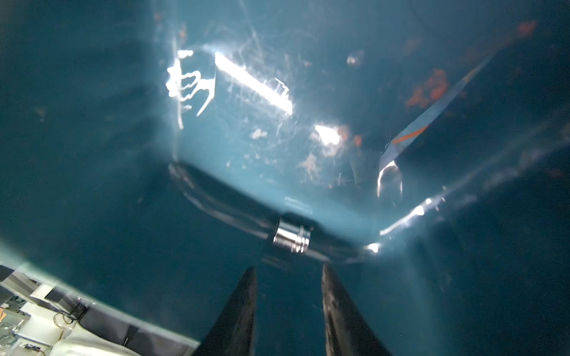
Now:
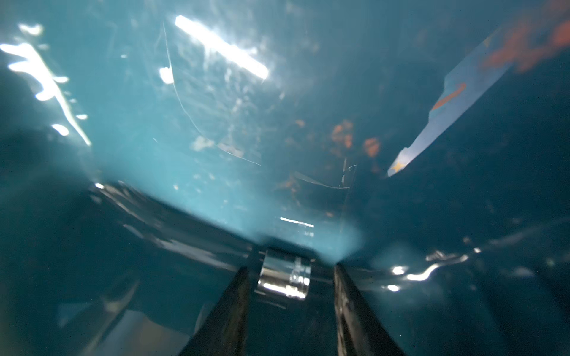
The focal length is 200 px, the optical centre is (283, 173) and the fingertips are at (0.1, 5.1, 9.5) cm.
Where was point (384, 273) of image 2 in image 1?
[361, 249]
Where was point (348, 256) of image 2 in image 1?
[337, 228]
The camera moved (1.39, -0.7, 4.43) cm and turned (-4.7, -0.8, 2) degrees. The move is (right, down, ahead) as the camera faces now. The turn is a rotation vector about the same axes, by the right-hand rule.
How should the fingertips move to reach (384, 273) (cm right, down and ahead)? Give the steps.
Match in image 1: (361, 249)
Lens distortion: small
Without the rotation = (361, 249) rotated by (4.7, 0.8, -2) degrees = (364, 228)
Disparity in y = 228 - 273 = -45 px
Pixels from centre = 228 - 173 = 55 px
Depth = (focal length * move down - pixels from centre * move ahead) / disparity = (200 * (-0.7) - 55 * 4.43) / (-45) = (-140 - 243.65) / (-45) = -383.65 / (-45) = 8.5 cm
Right of the camera ≈ 4.3 cm
Down from the camera ≈ 4.0 cm
Offset = (right, down, depth) - fingertips = (4.3, 4.0, 8.5) - (0.1, 5.1, 9.5) = (4.2, -1.1, -1.0) cm
Is that point where the fingertips would close? maybe
